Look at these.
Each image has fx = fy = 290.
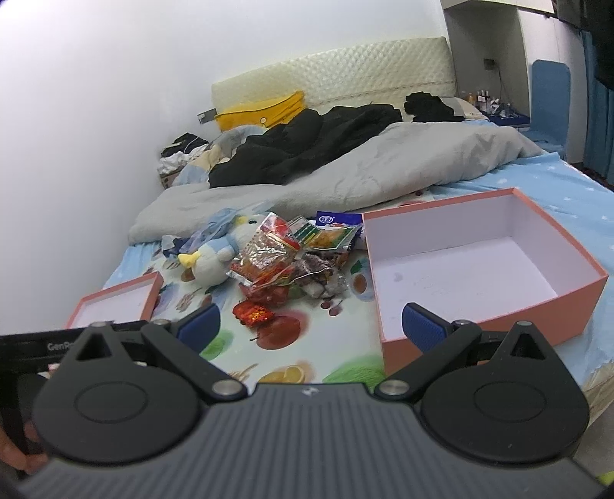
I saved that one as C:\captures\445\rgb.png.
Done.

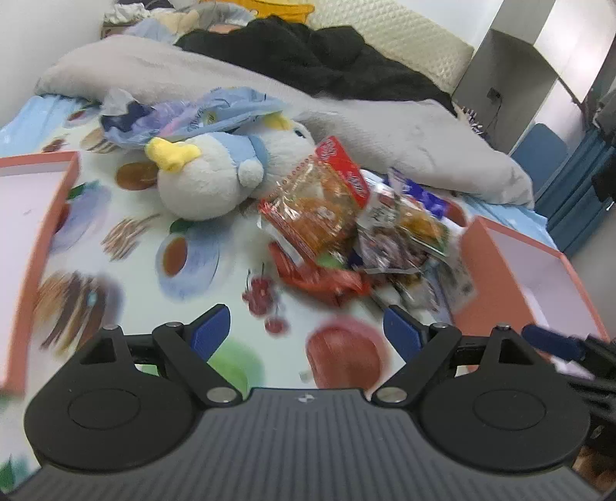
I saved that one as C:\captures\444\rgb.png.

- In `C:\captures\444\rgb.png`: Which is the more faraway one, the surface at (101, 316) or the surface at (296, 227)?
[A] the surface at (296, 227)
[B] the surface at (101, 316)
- [A]
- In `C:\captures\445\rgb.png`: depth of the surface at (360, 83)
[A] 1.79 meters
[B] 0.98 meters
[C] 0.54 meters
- [A]
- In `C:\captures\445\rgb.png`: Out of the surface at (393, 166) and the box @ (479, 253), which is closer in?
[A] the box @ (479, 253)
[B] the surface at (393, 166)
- [A]
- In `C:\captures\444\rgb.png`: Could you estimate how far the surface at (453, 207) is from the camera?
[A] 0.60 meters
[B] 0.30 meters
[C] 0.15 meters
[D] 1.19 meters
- [A]
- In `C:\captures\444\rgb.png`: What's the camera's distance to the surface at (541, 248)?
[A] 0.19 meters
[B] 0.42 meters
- [B]
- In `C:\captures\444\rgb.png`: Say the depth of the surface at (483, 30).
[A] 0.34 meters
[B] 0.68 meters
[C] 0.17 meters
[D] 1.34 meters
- [D]
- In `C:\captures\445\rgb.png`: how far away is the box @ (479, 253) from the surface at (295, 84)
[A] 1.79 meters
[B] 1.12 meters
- [A]
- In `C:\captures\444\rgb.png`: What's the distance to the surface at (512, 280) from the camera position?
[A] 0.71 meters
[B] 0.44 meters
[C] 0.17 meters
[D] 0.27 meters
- [D]
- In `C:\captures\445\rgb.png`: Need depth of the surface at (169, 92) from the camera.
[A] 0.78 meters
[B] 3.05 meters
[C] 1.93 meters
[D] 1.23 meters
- [C]
